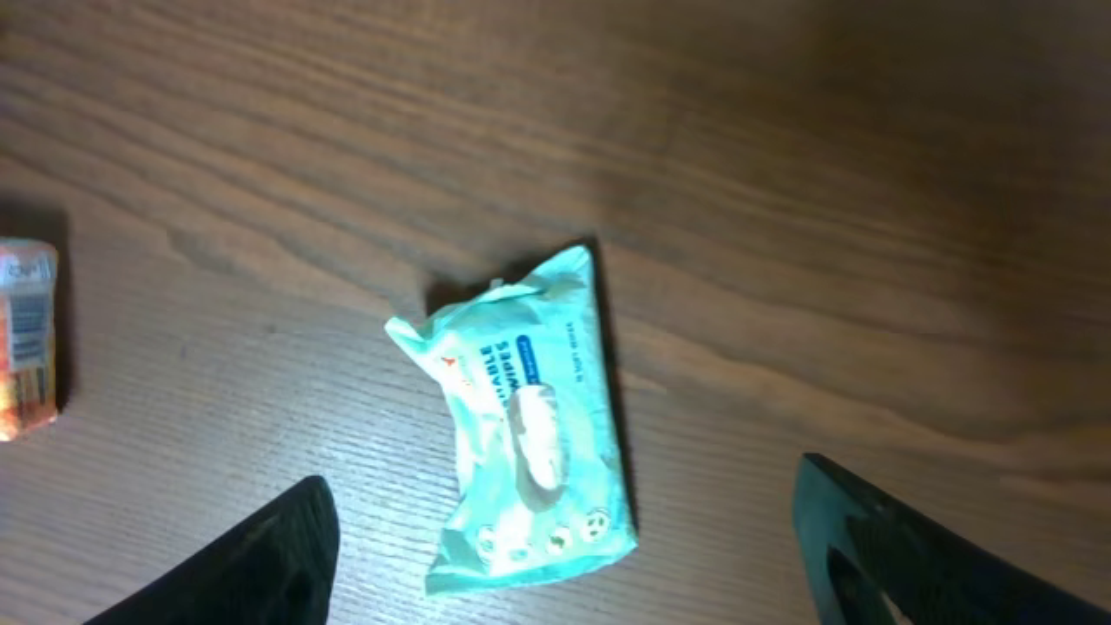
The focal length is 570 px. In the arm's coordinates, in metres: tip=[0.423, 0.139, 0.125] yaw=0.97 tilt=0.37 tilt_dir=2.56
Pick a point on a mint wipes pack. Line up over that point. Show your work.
Mint wipes pack: pixel (507, 348)
Where the gripper would land: (553, 395)
Gap right in the picture ≈ -0.016 m
Gap up in the picture ≈ 0.016 m
Picture right, in the arm's axes = (cos(yaw), sin(yaw)) = (cos(0.97), sin(0.97)) = (0.565, 0.825)
Picture up, in the arm's axes = (-sin(yaw), cos(yaw)) = (-0.825, 0.565)
Move = gap right × picture right + gap up × picture up = -0.016 × (0.565, 0.825) + 0.016 × (-0.825, 0.565) = (-0.022, -0.004) m
Target = tip + move = (0.423, 0.139) + (-0.022, -0.004) = (0.401, 0.135) m
Length of the move = √((-0.022)² + (-0.004)²) = 0.022 m
Lined up before the move (within 0.02 m)? 0.022 ≥ 0.02, so no
